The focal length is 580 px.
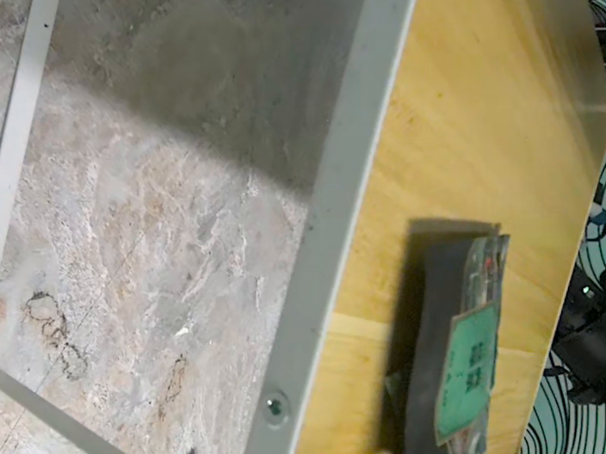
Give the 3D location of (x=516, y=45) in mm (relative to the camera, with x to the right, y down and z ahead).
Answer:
(63, -53, 214)

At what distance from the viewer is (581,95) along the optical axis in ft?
1.015

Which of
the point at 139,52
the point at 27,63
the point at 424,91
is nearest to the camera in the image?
the point at 424,91

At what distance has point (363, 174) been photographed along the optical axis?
140mm

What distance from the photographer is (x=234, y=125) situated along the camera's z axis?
35.7 centimetres

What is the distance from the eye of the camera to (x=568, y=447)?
2.653 ft

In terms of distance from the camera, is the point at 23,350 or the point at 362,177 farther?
the point at 23,350

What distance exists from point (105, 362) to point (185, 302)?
66 millimetres

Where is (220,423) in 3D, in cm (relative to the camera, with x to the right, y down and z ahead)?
(-5.9, 13.0, 39.9)

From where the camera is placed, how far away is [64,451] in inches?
10.95

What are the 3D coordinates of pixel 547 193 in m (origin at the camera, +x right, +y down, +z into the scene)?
(0.103, -0.012, 0.300)

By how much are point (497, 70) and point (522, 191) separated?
0.229ft

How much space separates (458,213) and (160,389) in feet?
0.700

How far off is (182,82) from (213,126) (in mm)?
35

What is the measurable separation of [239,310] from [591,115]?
0.214 meters

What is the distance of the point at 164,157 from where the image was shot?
0.310 metres

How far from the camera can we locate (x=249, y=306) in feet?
1.324

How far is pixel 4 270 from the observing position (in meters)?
0.232

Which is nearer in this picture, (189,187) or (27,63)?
(27,63)

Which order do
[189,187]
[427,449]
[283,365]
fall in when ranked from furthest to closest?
[189,187]
[427,449]
[283,365]

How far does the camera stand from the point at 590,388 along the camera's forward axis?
1.819 feet

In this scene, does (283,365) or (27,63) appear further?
(27,63)

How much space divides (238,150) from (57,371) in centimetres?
16.9
